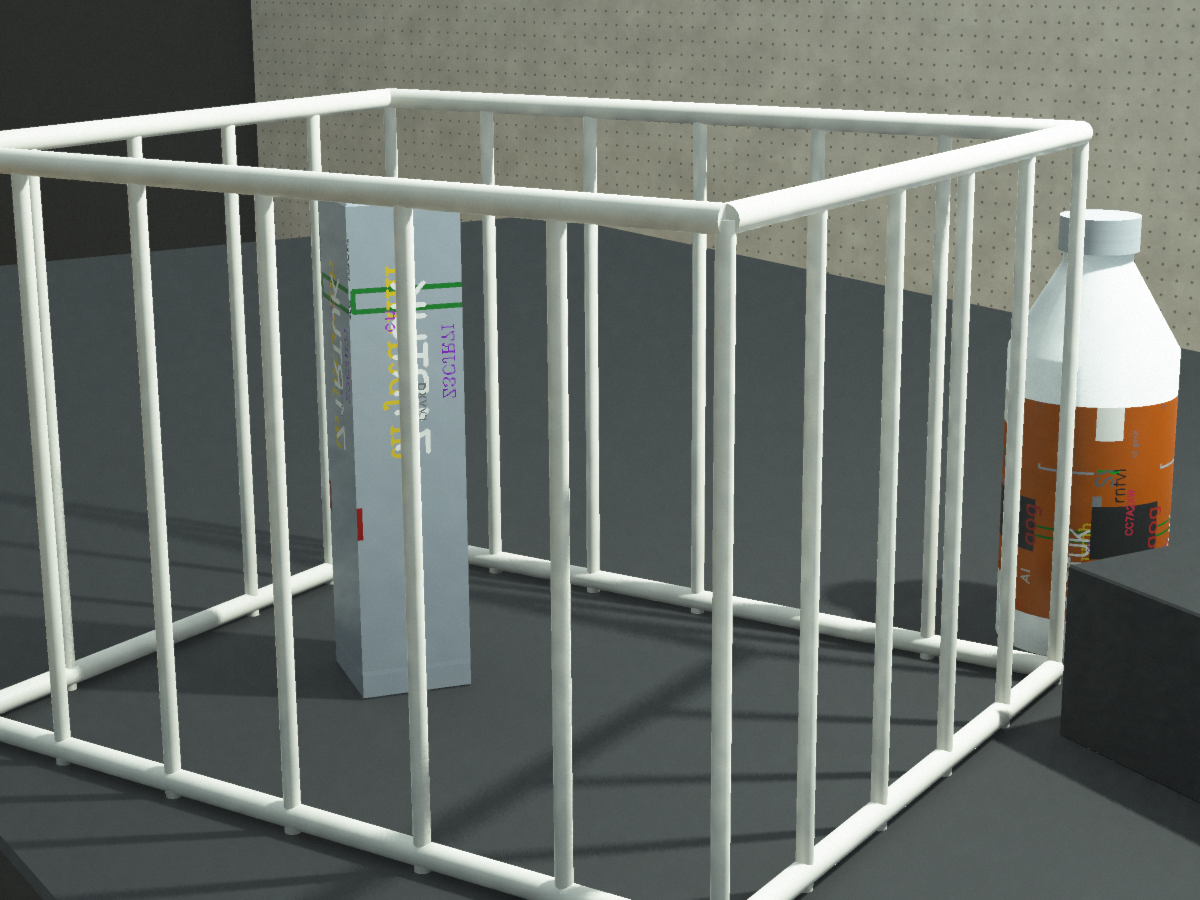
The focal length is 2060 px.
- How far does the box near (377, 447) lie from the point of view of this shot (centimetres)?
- 72.5 centimeters
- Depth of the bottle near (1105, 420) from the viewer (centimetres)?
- 75.7 centimeters
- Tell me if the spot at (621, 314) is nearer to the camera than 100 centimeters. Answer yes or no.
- no
